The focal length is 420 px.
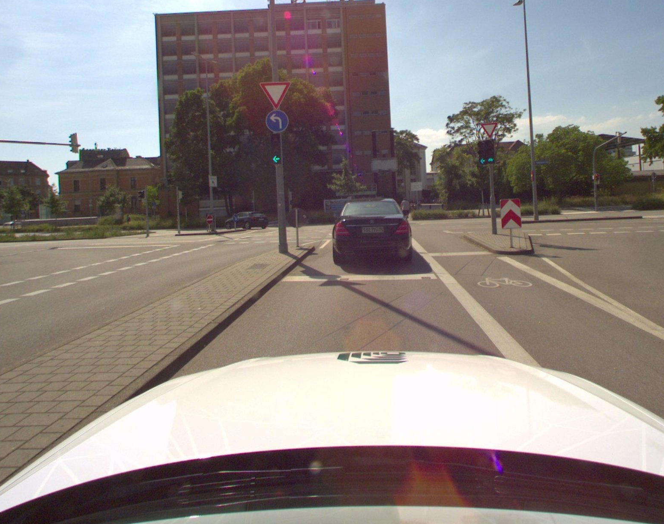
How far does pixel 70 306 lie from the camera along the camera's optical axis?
23.1ft

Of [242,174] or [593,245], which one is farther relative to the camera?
[242,174]

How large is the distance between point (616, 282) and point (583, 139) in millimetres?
36449

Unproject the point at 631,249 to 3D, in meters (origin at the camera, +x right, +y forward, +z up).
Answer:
(7.54, 9.95, 0.29)

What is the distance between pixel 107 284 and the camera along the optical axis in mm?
8957

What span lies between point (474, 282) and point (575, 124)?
42641 millimetres

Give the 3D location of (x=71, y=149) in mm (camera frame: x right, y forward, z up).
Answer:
(-15138, 24888, 6566)

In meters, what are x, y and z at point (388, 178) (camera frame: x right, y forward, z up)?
(8.96, 63.15, 12.79)

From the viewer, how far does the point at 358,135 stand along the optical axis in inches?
2919

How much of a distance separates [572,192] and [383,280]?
158 ft

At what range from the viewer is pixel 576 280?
690cm

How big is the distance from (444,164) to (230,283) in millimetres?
70768

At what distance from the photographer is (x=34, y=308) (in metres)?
7.17

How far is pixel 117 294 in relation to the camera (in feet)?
25.0

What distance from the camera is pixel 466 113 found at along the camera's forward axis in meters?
58.6

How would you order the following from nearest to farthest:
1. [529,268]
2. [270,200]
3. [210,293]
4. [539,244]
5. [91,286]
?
1. [210,293]
2. [529,268]
3. [91,286]
4. [539,244]
5. [270,200]

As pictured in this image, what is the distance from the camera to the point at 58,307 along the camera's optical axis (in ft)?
23.3

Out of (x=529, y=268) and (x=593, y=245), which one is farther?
(x=593, y=245)

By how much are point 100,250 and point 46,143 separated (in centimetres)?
955

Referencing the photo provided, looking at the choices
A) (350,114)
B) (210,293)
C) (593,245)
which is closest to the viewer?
(210,293)

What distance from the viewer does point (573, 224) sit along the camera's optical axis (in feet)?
56.6

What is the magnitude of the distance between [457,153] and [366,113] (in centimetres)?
1850

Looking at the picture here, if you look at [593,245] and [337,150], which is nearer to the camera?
[593,245]
